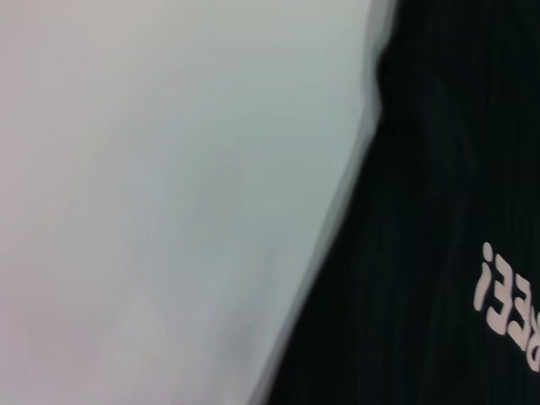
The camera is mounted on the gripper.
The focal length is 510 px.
1. Quick one: depth of the shirt at (439,252) (centimeters)?
28.6 cm
2. Which would the camera see as farther away: pixel (300,76) or pixel (407,59)?
pixel (407,59)
3. In three-dimensional space, how far apart are the shirt at (439,252) and pixel (290,282) (centimeters)?
11.1 cm
4. Quick one: depth of pixel (350,351) (centimeters)?
22.9 cm
5. Guess how far pixel (290,282) is from the lens. Report lengths in centimeters.
21.6 cm
6. whats closer to the camera pixel (450,251) or pixel (188,390)
pixel (188,390)
